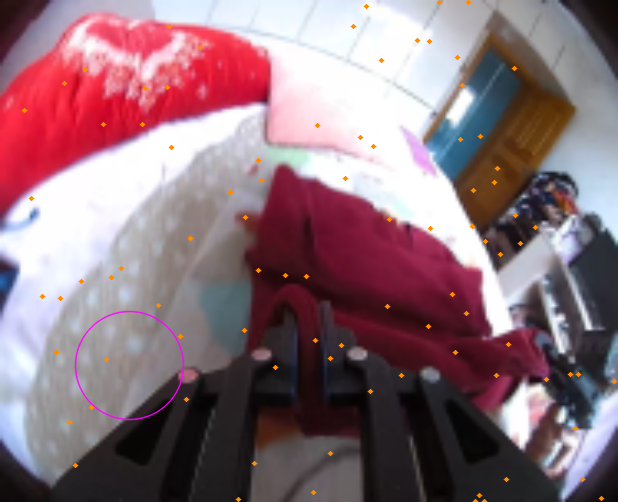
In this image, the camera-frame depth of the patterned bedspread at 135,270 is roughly 18 centimeters.
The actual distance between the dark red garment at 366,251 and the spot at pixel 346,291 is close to 7 centimeters.
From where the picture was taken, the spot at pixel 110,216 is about 20 centimeters away.
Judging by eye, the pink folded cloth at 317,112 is 41 centimeters from the camera.
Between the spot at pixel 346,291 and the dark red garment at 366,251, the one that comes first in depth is the spot at pixel 346,291.
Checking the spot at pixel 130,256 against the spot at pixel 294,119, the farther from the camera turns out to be the spot at pixel 294,119.
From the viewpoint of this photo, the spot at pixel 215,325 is 19 centimeters away.
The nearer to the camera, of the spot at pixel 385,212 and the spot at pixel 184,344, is the spot at pixel 184,344.
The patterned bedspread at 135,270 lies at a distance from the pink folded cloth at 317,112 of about 41 centimeters.
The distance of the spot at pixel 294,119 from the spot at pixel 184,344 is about 41 centimeters.
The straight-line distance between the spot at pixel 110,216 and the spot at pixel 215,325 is 18 centimeters.
